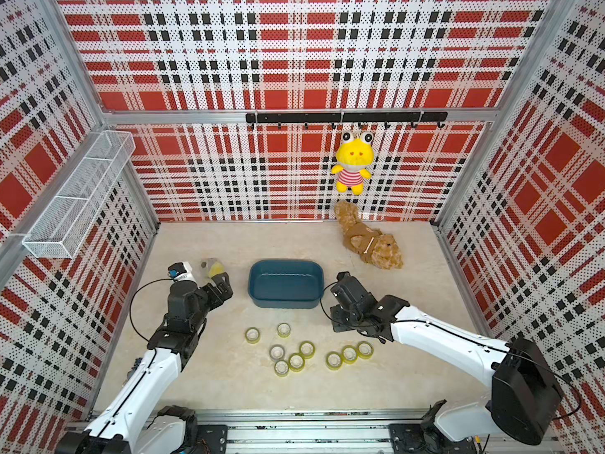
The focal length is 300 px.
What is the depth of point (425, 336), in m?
0.528
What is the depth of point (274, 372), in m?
0.856
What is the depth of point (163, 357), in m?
0.556
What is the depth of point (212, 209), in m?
1.256
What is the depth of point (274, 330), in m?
0.943
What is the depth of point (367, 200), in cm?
123.0
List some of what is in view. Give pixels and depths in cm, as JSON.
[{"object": "yellow tape roll seven", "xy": [334, 361], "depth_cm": 87.7}, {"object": "yellow tape roll two", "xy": [283, 330], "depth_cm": 93.9}, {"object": "yellow tape roll one", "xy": [252, 335], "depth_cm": 92.4}, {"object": "yellow tape roll six", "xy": [296, 361], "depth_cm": 87.9}, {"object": "yellow tape roll four", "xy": [307, 349], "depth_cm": 90.4}, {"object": "yellow tape roll five", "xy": [281, 368], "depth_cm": 86.9}]
